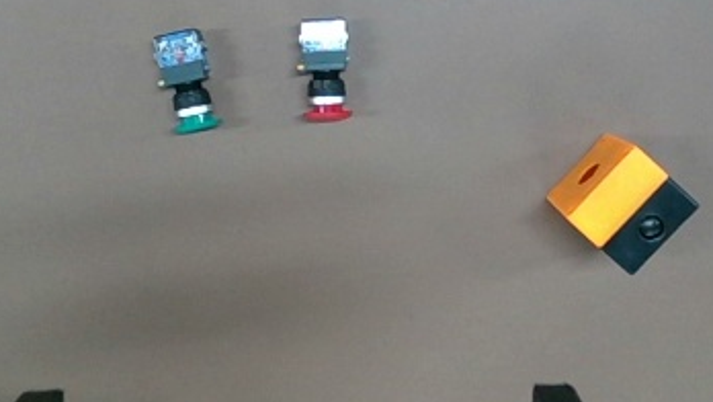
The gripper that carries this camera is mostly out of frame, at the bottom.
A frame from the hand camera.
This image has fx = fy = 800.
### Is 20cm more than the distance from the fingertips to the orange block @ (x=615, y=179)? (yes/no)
no

